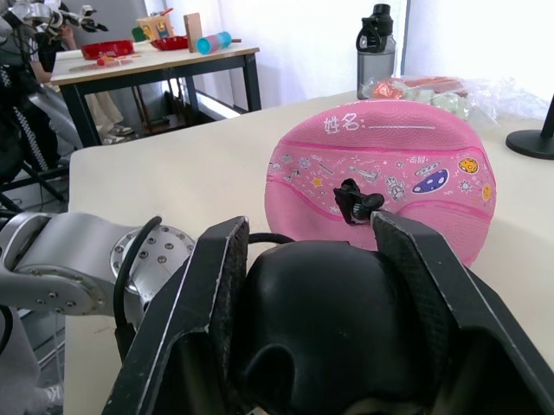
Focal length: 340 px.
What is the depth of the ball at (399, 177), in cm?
24.2
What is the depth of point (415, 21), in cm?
79.5
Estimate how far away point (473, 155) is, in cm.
21.9
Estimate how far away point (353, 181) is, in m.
0.24
